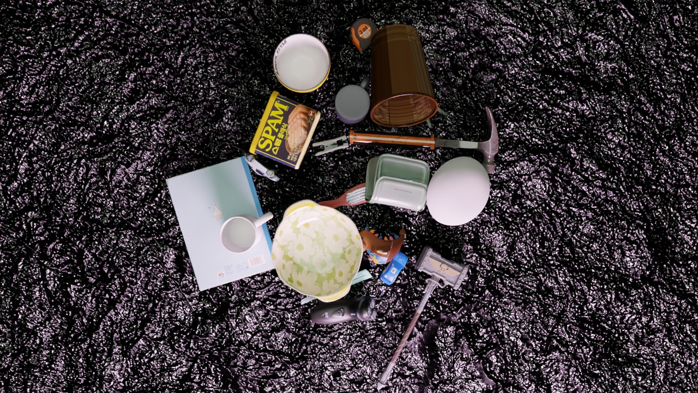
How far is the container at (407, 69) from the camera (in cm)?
100.5
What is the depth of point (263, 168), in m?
1.05
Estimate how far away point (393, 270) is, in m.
1.05
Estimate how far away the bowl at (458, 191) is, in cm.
102.7
